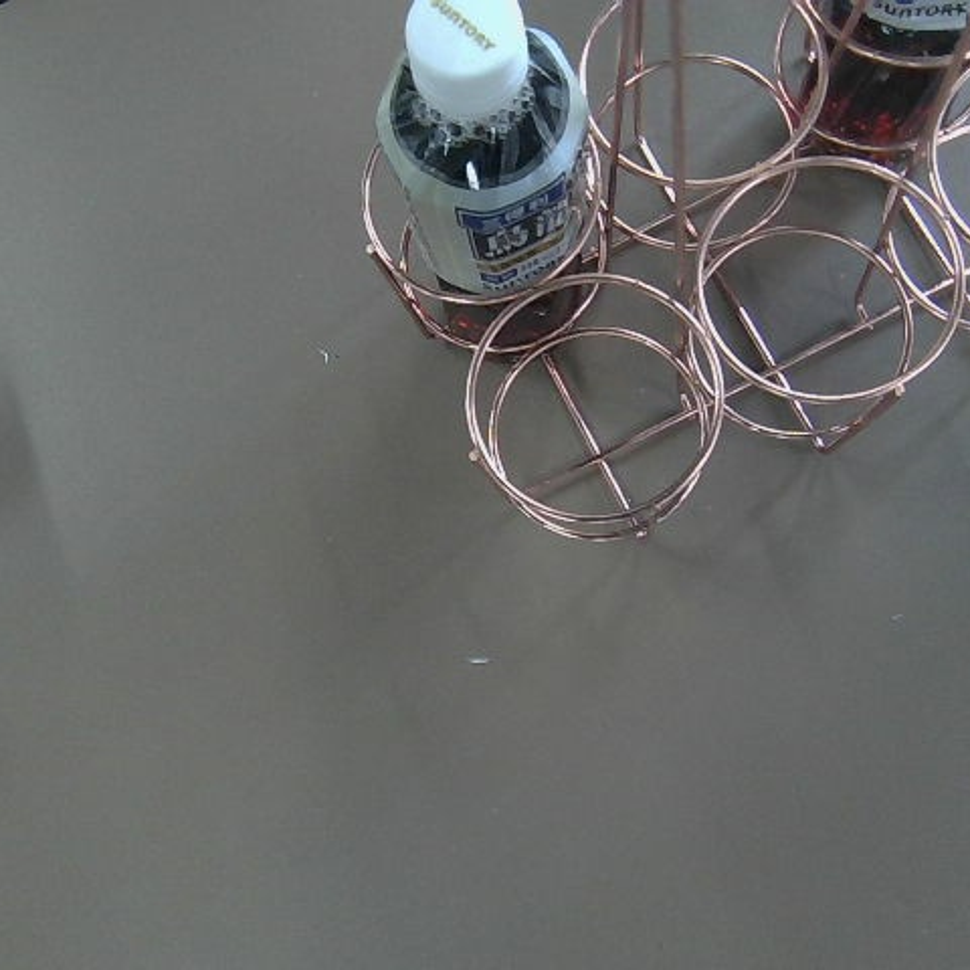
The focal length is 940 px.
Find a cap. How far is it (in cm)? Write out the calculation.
Pixel: (469, 55)
Opposite edges: (409, 59), (528, 59)
Apparent size = 528 − 409 = 119 px
Actual size ≈ 3.0 cm
Depth = focal length × actual size ÷ apparent size = 940 × 3.0 ÷ 119 = 23.7 cm
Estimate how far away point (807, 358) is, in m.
0.422
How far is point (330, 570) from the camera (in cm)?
43.9
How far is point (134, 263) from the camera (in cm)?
47.7
